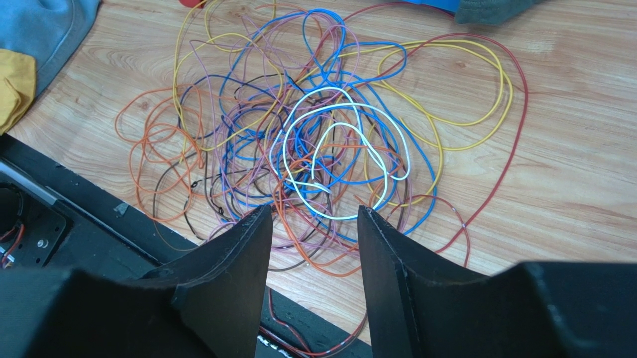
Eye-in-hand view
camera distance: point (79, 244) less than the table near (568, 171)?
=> nope
